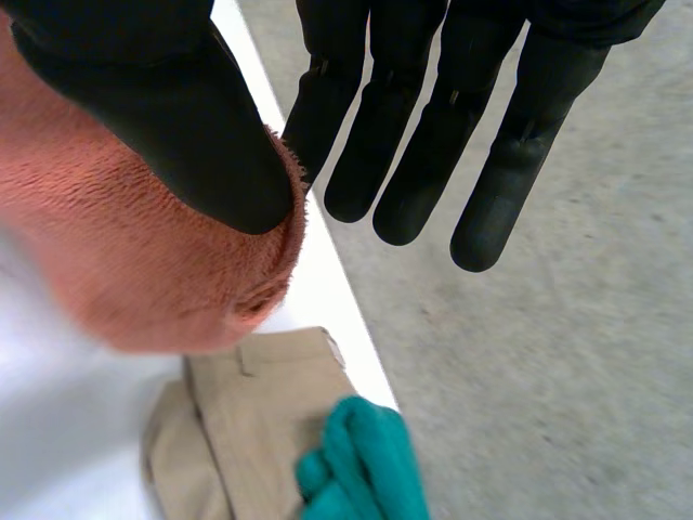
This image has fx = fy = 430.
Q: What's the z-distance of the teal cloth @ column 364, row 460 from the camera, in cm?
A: 30.4 centimetres, roughly.
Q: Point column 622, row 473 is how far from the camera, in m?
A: Point column 622, row 473 sits about 0.579 metres away.
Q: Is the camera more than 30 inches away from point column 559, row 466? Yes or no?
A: no
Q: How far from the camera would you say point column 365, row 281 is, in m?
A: Maybe 0.738 metres.
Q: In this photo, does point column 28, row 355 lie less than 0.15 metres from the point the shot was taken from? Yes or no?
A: no
